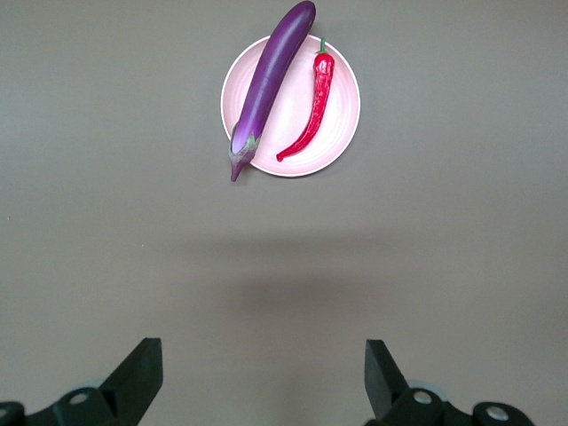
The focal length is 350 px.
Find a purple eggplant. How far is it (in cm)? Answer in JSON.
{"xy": [265, 83], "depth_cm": 44.7}
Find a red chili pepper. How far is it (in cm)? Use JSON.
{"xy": [314, 111], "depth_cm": 48.6}
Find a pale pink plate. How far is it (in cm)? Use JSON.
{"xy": [345, 101], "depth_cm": 48.8}
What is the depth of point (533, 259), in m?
0.528
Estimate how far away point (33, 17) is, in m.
0.498
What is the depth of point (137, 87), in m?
0.509
